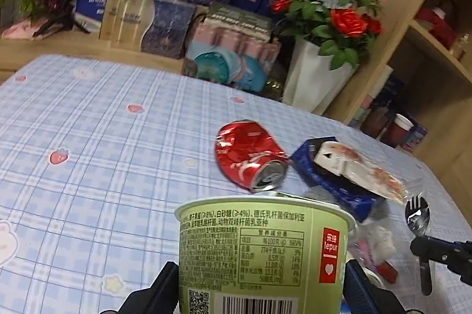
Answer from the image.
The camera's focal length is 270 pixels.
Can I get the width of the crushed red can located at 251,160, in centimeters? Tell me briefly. Around 10.9 centimeters across.
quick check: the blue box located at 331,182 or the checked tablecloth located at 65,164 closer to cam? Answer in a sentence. The checked tablecloth is nearer the lens.
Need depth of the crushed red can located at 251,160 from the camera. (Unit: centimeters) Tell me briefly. Depth: 31.9 centimeters.
